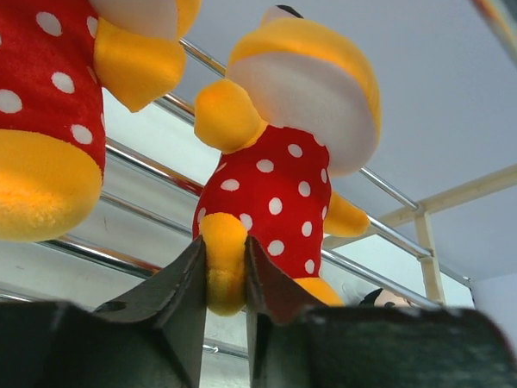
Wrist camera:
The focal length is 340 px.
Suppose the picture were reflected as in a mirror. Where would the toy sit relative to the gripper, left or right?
Right.
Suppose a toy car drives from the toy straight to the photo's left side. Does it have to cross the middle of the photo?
No.
